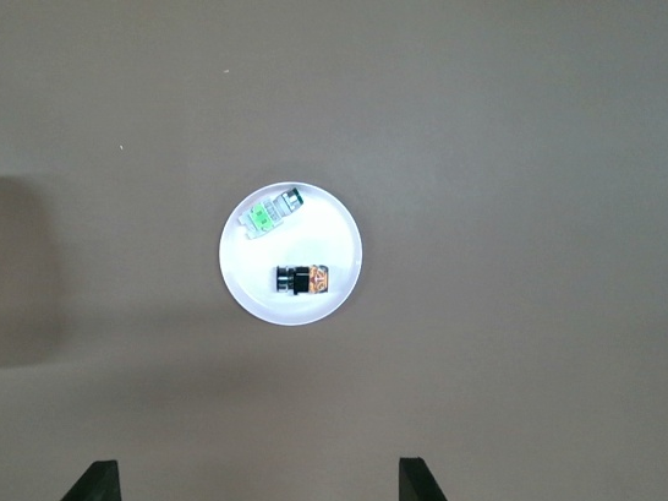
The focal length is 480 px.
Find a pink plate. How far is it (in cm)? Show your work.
Location: (327, 233)
Edge pixels: (291, 181), (291, 325)
Span in the image = 325 − 181 = 144 px
Physical span ≈ 18.6 cm
Distance = focal length × physical span / span in the image = 480 × 18.6 / 144 = 62.0 cm
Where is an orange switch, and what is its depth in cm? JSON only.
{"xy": [304, 279], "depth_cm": 62.8}
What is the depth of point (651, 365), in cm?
64.2
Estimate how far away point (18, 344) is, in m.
0.654
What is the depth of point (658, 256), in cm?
62.2
